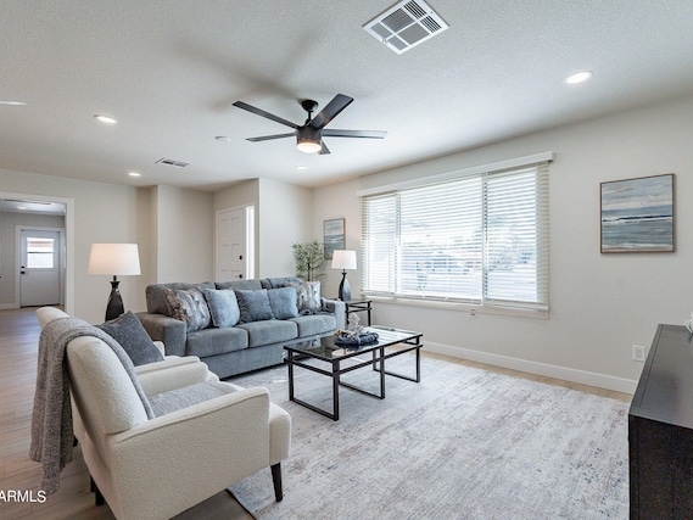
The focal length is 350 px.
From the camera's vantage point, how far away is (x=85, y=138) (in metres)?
3.66

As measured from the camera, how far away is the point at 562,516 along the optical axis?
5.27 ft

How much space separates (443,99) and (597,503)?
2812mm

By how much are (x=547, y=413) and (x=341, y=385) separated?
1706mm

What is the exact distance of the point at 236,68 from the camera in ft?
7.87

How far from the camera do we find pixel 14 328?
6.18 metres

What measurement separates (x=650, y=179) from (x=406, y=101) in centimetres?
222

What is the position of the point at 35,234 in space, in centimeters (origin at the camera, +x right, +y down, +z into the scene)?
(-819, -67, 917)

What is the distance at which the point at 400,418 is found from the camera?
2.59 m

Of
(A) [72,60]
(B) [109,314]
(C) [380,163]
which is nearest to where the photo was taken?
(A) [72,60]

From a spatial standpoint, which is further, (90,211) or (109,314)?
(90,211)

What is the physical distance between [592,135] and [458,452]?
122 inches

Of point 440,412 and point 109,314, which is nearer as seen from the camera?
point 440,412

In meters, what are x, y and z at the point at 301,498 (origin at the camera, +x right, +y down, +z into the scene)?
(-0.22, 1.19, 1.73)

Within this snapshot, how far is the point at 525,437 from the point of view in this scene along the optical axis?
2309mm

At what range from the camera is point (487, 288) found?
4002mm

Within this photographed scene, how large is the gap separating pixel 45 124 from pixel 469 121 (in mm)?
4023

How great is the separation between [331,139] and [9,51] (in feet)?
8.33

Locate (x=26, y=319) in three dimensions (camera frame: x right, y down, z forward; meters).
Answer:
(-6.53, 1.22, 7.09)

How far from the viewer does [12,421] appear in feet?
8.45

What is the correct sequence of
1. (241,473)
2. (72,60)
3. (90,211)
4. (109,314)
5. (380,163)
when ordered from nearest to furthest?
(241,473) < (72,60) < (109,314) < (380,163) < (90,211)

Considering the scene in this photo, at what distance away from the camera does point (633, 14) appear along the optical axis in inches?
74.4
